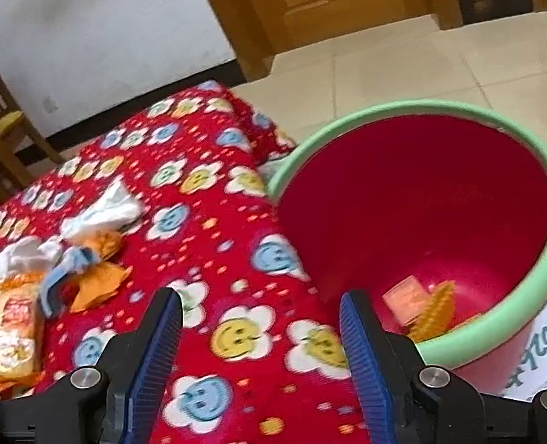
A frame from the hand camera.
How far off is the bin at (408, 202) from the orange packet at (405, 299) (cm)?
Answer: 11.5
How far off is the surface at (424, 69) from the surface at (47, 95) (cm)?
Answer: 187.2
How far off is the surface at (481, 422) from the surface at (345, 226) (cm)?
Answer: 35.4
